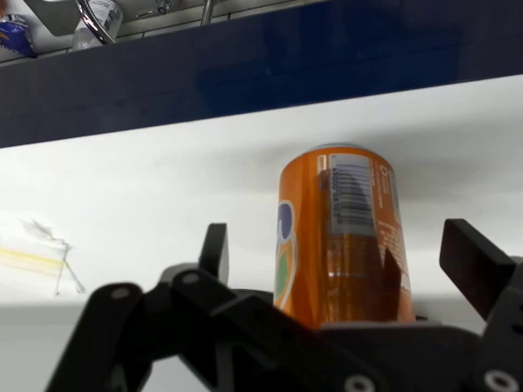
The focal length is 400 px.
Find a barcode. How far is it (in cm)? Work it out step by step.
Location: (349, 173)
Edge pixels: (330, 195), (371, 194)
Apparent size = √((371 − 330)² + (195 − 194)²) = 41 px
True size ≈ 1.8 cm
Depth = focal length × true size / apparent size = 400 × 1.8 / 41 = 17.6 cm
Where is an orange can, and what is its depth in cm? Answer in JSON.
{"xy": [317, 232], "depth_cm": 16.2}
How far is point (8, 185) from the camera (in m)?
0.233
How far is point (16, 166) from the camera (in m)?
0.216
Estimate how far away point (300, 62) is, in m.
0.182
